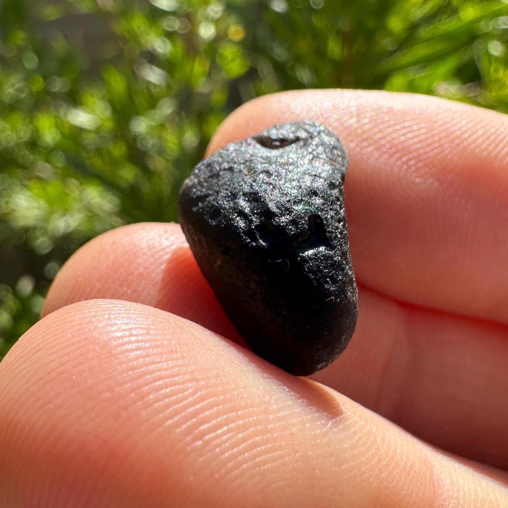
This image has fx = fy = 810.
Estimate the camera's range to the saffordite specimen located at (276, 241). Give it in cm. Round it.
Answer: 6 cm
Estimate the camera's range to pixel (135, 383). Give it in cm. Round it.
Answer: 6 cm
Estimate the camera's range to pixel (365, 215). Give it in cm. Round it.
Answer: 7 cm
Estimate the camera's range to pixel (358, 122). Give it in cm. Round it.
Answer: 8 cm
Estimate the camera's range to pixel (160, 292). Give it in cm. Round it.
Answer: 7 cm
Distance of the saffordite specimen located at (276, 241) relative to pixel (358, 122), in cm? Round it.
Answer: 2 cm
